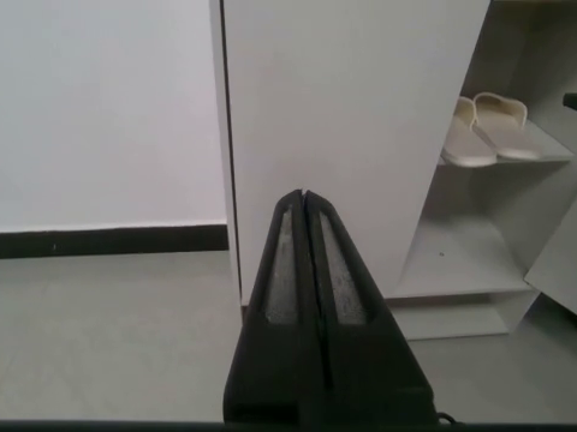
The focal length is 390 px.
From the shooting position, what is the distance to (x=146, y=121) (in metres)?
0.66

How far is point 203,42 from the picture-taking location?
59.5cm

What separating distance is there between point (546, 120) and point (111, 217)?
2.553ft

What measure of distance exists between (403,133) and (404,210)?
0.11 meters

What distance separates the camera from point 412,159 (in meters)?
0.46

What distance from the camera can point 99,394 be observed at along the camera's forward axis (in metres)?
0.61

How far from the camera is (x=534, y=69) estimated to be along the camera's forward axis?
62.3 cm

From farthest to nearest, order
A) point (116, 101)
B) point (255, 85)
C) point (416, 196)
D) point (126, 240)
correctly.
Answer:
point (126, 240)
point (116, 101)
point (416, 196)
point (255, 85)

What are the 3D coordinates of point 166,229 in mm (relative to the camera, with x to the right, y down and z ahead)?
(-253, 28, 787)

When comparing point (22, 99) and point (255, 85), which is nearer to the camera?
point (255, 85)

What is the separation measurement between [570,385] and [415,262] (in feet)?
1.16

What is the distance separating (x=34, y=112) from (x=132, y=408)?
512 mm

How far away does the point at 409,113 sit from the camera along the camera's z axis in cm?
42.5

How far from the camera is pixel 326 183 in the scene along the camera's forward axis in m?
0.47

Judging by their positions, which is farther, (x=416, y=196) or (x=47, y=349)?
(x=47, y=349)

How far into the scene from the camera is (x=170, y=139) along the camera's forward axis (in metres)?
0.68

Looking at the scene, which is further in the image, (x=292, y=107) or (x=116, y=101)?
(x=116, y=101)

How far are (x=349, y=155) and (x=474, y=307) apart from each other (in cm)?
50.7

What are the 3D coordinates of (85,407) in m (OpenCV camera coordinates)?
(-0.323, 0.305, 0.595)

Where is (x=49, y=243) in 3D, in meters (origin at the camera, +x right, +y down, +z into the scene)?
(-0.487, 0.055, 0.764)

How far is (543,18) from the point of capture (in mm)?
602

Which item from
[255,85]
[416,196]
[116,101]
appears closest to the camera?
[255,85]

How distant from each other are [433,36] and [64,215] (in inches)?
27.87
